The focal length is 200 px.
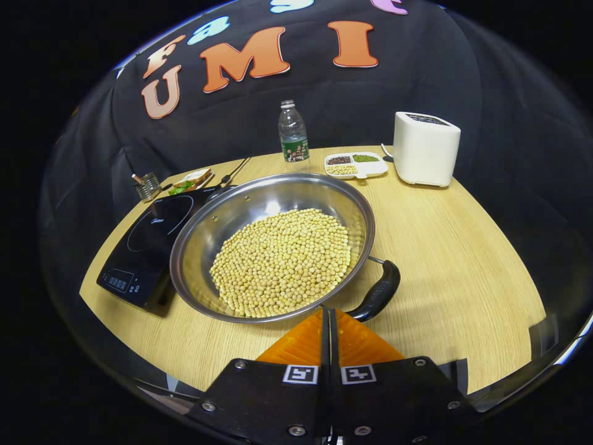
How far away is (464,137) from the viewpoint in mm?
515

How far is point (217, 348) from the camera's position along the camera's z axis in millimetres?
172

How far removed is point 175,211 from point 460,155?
101.0cm

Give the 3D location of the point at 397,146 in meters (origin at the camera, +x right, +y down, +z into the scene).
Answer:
(0.244, -0.219, 0.414)

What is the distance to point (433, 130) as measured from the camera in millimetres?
268

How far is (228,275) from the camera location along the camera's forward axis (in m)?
0.253

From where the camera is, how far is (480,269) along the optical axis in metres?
0.175

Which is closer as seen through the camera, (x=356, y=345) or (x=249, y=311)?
(x=356, y=345)

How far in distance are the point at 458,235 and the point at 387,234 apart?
12.3 centimetres

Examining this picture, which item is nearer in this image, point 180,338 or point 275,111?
point 180,338

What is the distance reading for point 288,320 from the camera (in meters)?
0.194

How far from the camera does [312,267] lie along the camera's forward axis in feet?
0.782

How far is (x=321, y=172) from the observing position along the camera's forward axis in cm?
51.0

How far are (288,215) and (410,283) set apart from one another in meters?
0.219

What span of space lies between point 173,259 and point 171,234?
10.3cm

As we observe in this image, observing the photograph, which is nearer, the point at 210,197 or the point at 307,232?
the point at 307,232

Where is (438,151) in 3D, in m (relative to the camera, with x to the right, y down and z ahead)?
(0.273, -0.166, 0.293)
